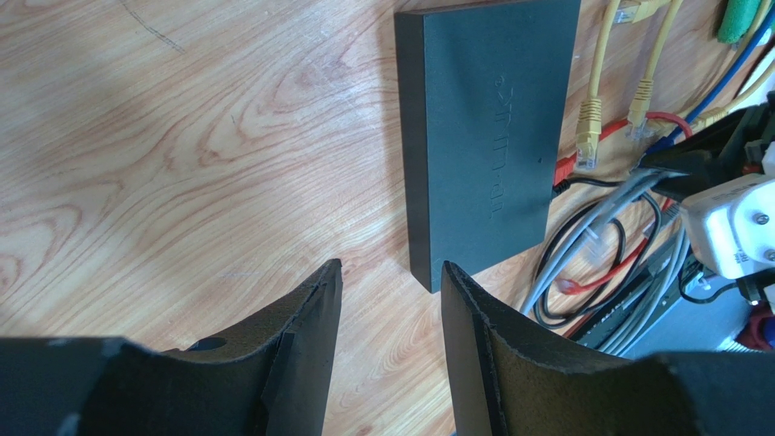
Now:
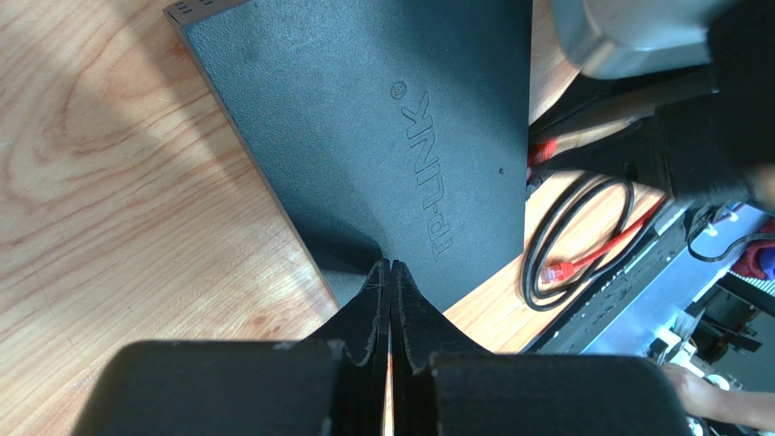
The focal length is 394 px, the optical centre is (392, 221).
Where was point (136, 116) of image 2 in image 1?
[308, 95]
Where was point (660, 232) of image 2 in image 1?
[653, 274]
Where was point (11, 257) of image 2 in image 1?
[223, 169]
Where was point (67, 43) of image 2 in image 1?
[291, 50]
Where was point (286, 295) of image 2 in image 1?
[358, 244]
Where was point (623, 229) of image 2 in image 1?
[621, 260]
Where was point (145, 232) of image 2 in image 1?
[291, 170]
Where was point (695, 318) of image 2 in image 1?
hidden
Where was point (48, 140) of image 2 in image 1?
[264, 101]
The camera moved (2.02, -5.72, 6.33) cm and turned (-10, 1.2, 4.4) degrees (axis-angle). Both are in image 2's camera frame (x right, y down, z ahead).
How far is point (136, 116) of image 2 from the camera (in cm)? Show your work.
Same point in image 1: (308, 95)
Lens distortion: small
With the camera's turn undone = (308, 95) rotated by (10, -1.2, -4.4) degrees = (280, 21)
Shift in x = 280 − 136 = 144 px
Pixels from centre = 280 − 392 = -112 px
Depth = (focal length × move right − pixels from centre × move ahead) ÷ shift = (394 × 2.02 − (-112) × 6.33) ÷ 144 = (795.88 − (-708.96)) ÷ 144 = 1504.84 ÷ 144 = 10.5 cm
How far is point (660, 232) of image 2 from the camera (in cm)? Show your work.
Same point in image 1: (653, 274)
Lens distortion: small
With the camera's turn undone = (653, 274) rotated by (10, -1.2, -4.4) degrees = (641, 185)
Shift in y = 185 − 232 = -47 px
Pixels from centre = 185 − 221 = -36 px
Depth = (focal length × move down − pixels from centre × move ahead) ÷ shift = (394 × (-5.72) − (-36) × 6.33) ÷ (-47) = (-2253.68 − (-227.88)) ÷ (-47) = -2025.8 ÷ (-47) = 43.1 cm
